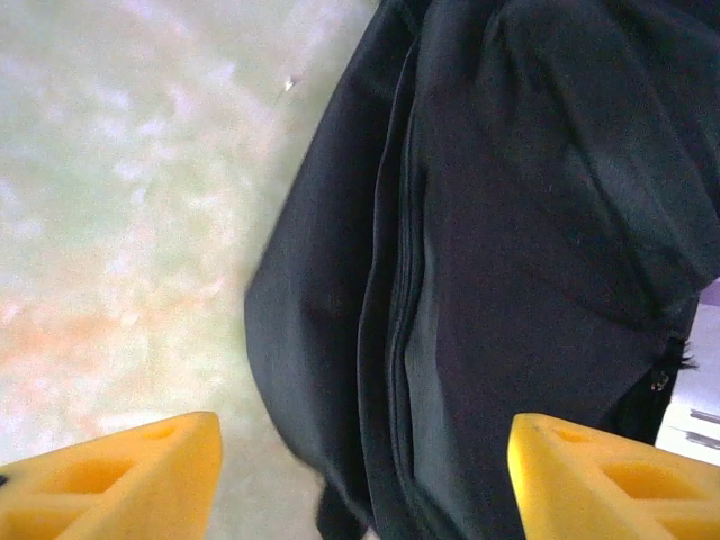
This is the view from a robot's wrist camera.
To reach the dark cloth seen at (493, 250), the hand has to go right.
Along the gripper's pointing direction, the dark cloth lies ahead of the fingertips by 11.1 cm.
